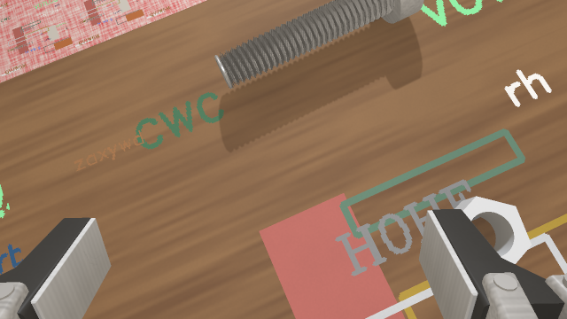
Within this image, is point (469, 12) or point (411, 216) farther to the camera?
point (469, 12)

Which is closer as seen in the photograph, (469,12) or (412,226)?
(412,226)

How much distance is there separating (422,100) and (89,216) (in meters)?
0.153

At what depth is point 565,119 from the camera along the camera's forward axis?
169mm

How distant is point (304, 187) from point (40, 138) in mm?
120

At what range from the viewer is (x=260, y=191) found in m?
0.165

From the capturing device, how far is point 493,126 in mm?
169

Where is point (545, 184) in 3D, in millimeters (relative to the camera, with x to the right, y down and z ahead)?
(109, 11, 163)

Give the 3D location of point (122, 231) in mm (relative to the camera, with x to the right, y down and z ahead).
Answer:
(-67, 30, 163)

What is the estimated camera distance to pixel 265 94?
0.176 meters

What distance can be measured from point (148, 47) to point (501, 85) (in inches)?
6.42

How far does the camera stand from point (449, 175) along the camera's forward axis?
165 millimetres

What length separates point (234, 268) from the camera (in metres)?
0.158

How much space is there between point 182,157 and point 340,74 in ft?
0.263

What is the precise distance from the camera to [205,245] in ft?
0.527

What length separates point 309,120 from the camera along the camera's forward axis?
0.173m
